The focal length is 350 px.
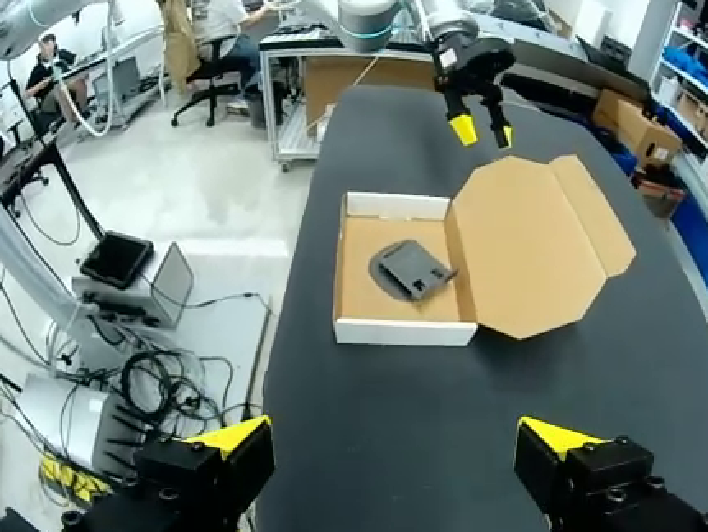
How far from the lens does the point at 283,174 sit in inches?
69.65

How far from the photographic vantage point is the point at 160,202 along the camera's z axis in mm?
1665

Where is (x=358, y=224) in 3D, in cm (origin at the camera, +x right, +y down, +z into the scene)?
(0.6, -5.7, 47.2)

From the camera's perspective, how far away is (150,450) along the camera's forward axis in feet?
0.22

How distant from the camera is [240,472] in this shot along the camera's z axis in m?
0.08

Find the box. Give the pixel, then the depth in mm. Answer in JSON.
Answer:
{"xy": [404, 288], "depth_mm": 384}

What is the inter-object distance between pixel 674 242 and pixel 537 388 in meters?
2.43

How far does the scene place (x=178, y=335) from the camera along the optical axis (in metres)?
1.06

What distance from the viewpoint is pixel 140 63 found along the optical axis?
2.70 m

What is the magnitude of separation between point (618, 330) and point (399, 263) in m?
0.32

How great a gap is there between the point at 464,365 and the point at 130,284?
3.351 ft

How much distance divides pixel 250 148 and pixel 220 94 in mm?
914

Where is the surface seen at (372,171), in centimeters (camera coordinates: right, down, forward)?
(2.8, -15.5, 55.4)

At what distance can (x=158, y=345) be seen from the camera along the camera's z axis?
3.329 ft

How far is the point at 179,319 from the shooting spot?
3.603ft

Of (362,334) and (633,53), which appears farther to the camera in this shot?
(633,53)

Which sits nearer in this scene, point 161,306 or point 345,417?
point 345,417
